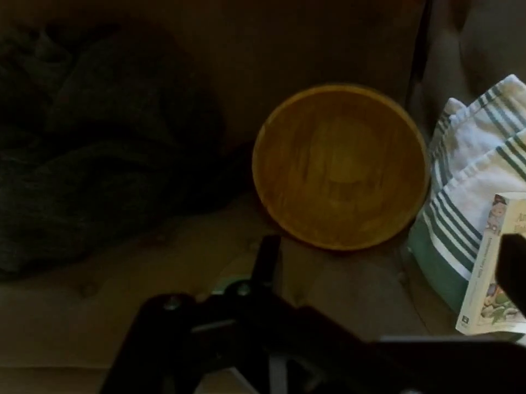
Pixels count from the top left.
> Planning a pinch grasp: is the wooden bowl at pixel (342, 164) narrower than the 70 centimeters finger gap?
Yes
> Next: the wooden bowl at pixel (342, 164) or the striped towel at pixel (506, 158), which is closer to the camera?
The closer one is the striped towel.
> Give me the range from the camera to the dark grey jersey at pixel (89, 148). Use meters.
It's roughly 0.516 meters from the lens.
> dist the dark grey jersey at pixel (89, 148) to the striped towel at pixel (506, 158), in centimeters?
~52.7 centimeters
